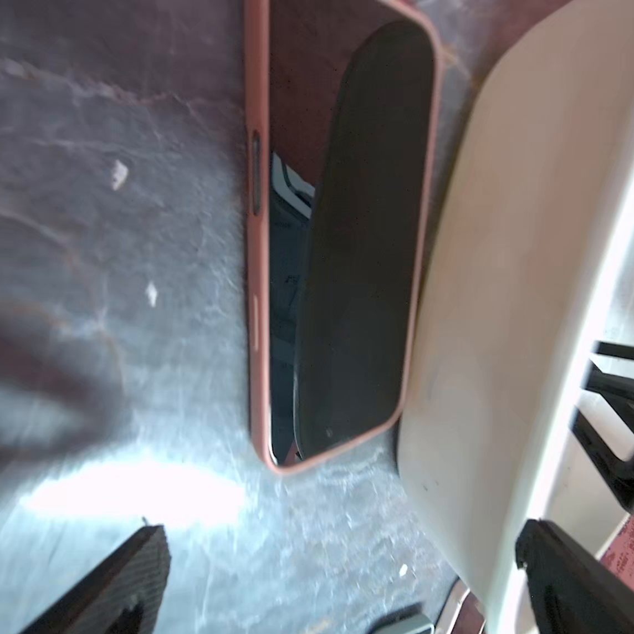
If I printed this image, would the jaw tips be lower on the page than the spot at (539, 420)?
Yes.

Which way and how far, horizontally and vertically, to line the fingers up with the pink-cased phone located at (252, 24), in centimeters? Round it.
Just 2 cm to the left and 11 cm up.

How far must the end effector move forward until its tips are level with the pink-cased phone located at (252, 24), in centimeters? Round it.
6 cm more.

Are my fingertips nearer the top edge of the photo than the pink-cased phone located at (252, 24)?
No.

